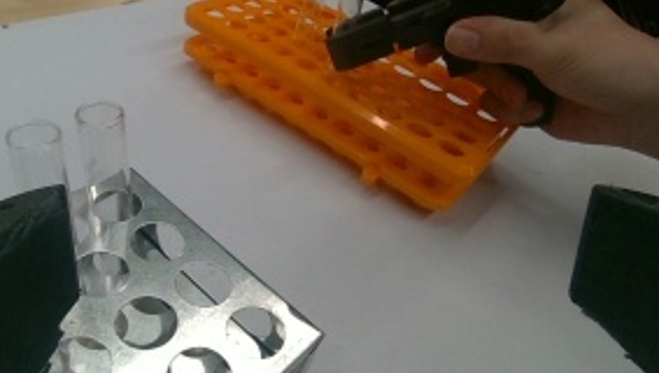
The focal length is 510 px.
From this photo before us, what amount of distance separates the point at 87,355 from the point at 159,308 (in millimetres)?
26

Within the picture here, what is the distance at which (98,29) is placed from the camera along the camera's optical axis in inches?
16.23

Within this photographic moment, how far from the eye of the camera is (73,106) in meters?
0.33

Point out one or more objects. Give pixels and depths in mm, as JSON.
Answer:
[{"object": "metal rack", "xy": [171, 343], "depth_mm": 143}]

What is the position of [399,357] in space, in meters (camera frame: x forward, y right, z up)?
(0.255, 0.034, -0.085)

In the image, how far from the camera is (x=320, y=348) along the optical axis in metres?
0.24

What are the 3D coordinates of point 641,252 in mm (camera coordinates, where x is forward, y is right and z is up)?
(83, 47, -10)

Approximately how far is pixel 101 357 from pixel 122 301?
0.74 inches

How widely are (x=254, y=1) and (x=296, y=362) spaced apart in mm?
342

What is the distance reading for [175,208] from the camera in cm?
18.6

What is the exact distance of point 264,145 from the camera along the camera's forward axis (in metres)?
0.35

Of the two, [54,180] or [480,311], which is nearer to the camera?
[54,180]

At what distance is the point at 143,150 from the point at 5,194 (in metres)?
0.09

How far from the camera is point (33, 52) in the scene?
360 millimetres

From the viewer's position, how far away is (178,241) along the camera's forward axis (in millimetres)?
183

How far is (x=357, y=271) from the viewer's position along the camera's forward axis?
290mm

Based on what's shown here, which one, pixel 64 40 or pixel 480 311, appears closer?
pixel 480 311
